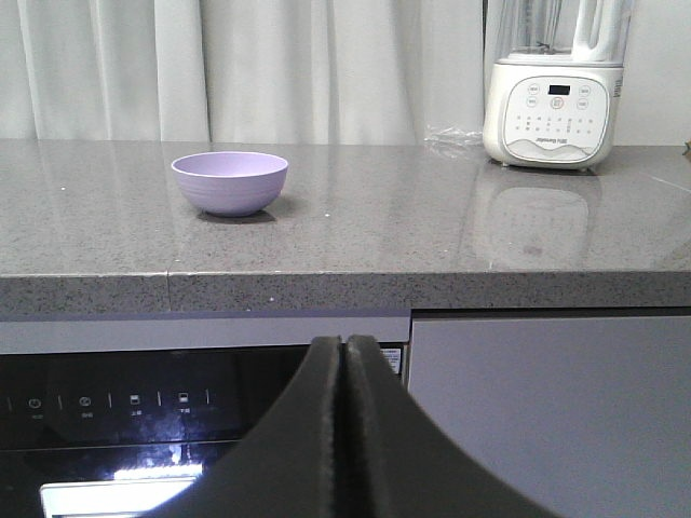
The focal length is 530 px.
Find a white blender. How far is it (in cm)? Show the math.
Pixel: (557, 72)
Endpoints: (493, 72), (621, 89)
Apparent size = √((621 − 493)² + (89 − 72)²) = 129 px
Physical size ≈ 19.4 cm
Distance from the camera = focal length × physical size / apparent size = 530 × 19.4 / 129 = 79.7 cm
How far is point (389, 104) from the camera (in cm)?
106.9
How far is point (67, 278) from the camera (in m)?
0.466
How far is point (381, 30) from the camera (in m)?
1.019
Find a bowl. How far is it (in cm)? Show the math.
Pixel: (233, 183)
Endpoints: (178, 183), (283, 183)
Apparent size = 283 − 178 = 105 px
Physical size ≈ 11.4 cm
Distance from the camera = focal length × physical size / apparent size = 530 × 11.4 / 105 = 57.5 cm
